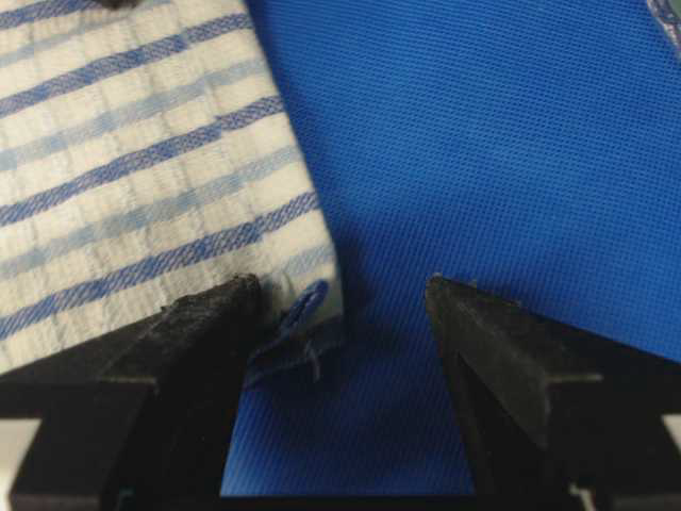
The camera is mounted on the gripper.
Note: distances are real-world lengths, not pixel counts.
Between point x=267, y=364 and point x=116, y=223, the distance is 5cm.
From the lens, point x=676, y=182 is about 16cm away.
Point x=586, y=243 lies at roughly 16cm from the camera.
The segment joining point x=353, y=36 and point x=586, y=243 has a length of 7cm.
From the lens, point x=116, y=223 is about 15cm away.
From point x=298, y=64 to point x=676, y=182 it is 9cm.
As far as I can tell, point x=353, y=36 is 17cm from the camera.
